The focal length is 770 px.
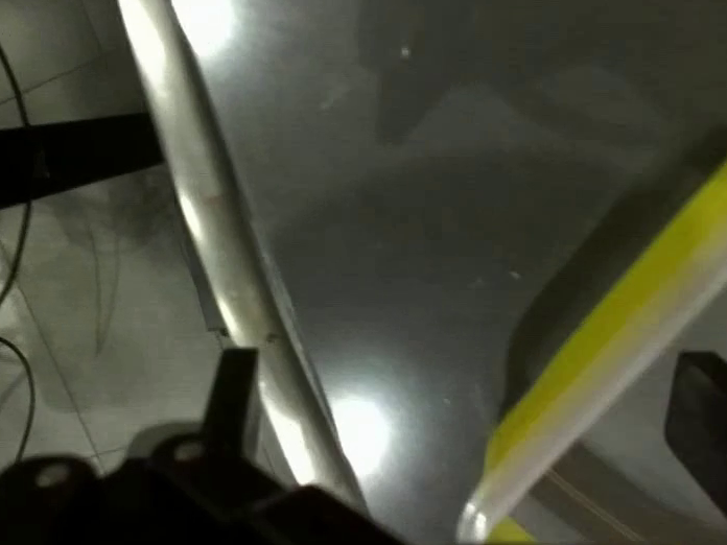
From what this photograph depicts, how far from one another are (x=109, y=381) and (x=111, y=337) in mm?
82

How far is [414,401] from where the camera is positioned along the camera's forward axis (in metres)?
0.259

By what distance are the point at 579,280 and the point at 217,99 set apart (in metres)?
0.127

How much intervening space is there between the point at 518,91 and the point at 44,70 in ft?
3.693

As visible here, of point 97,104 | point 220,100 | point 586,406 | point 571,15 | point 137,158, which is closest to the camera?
point 586,406

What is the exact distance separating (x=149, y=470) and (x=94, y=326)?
4.095 feet

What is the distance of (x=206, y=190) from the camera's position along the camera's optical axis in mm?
343

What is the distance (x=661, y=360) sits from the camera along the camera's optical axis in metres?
0.242

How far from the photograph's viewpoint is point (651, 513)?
254 millimetres

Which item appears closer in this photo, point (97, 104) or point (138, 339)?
point (97, 104)

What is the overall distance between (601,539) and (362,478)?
8.2 cm

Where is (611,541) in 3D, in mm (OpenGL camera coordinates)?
(83, -90, -259)

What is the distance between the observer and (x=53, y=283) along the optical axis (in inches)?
50.45

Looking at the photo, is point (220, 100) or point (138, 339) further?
point (138, 339)

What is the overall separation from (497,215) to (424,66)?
0.165 feet

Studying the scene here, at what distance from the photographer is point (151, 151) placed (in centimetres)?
93.4

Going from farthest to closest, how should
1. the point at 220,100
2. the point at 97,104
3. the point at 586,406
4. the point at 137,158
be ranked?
1. the point at 97,104
2. the point at 137,158
3. the point at 220,100
4. the point at 586,406

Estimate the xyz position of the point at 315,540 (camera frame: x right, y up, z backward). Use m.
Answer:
(-0.006, -0.031, -0.088)

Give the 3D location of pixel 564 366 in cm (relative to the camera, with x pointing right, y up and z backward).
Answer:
(5.5, -2.6, -21.4)

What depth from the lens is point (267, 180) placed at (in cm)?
24.9

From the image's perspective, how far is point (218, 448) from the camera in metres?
0.116

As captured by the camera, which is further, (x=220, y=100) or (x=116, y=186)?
(x=116, y=186)

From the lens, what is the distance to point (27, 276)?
1290 millimetres
